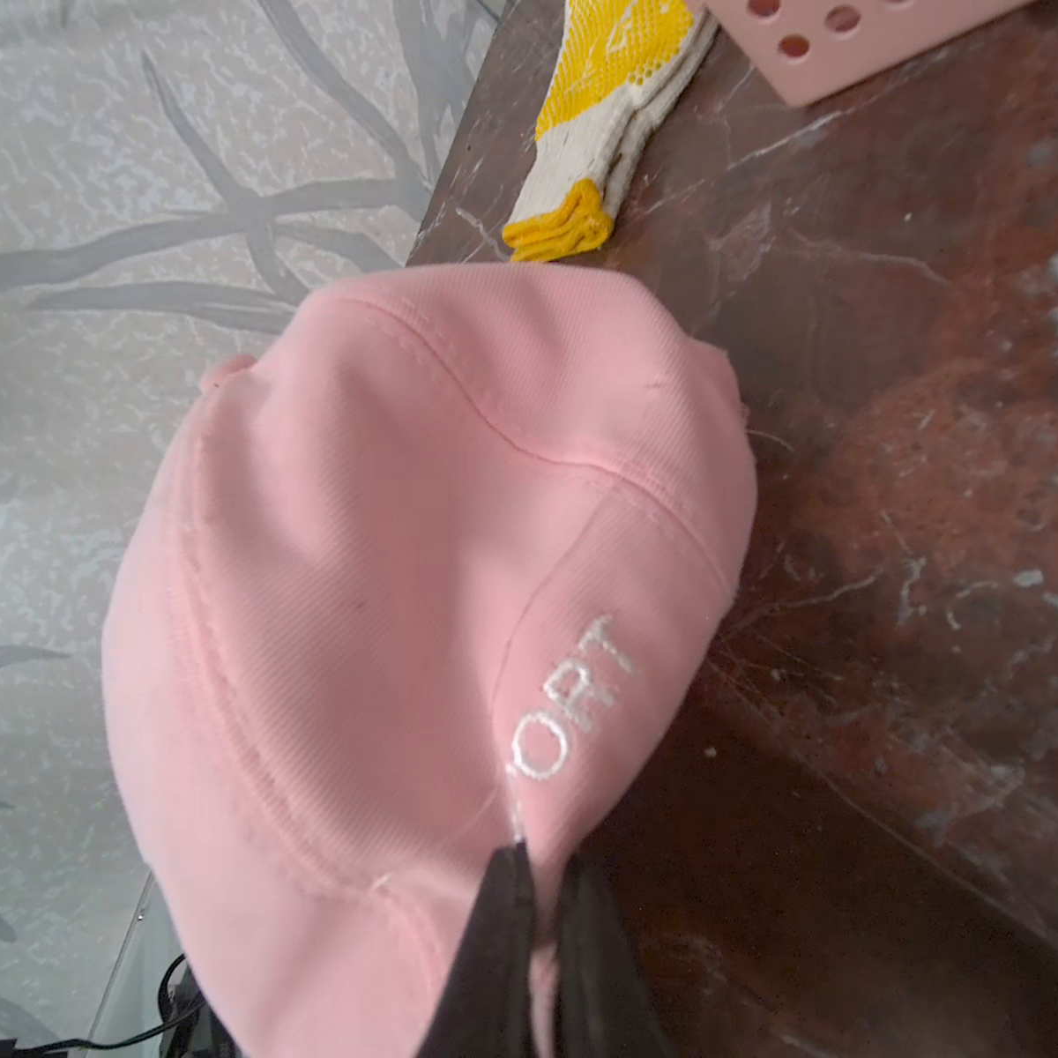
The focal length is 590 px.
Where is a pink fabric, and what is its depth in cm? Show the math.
Position in the image: (487, 607)
Opposite edges: (142, 518), (640, 767)
Size in the image = √((640 - 142)² + (767 - 518)²) = 557 px
True size ≈ 10.3 cm
Distance = focal length · true size / size in the image = 590 · 10.3 / 557 = 10.9 cm
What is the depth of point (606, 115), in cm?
26.4
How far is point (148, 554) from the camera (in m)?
0.114
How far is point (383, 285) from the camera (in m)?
0.133
